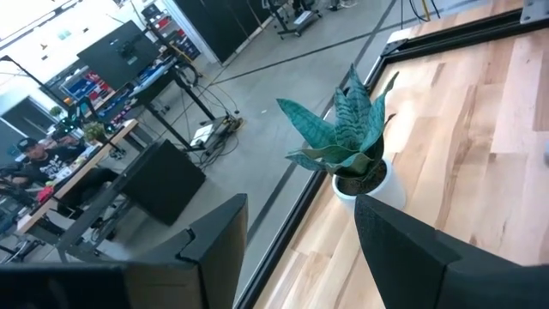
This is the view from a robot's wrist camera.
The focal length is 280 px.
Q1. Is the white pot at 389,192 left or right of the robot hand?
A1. right

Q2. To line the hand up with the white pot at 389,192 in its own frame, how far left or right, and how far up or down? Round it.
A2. 0.16m right, 0.13m down

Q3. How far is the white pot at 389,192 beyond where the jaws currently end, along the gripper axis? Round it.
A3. around 0.27m

